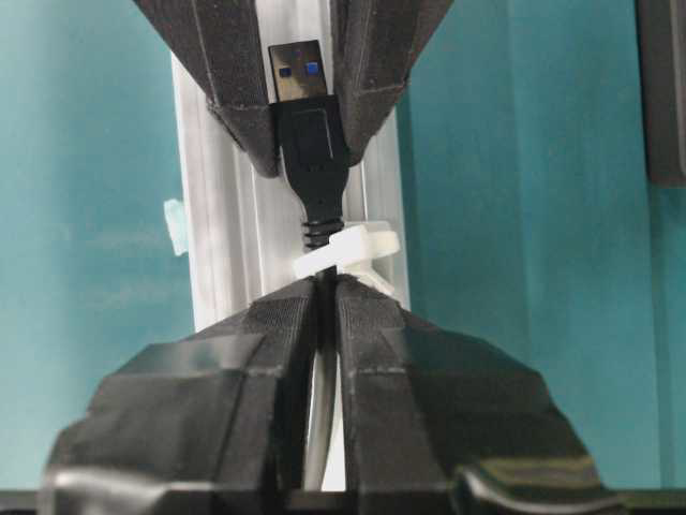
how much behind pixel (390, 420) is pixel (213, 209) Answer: Close to 4.4 inches.
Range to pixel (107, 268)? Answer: Close to 8.4 inches.
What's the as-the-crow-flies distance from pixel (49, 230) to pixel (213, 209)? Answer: Around 2.3 inches, point to point.
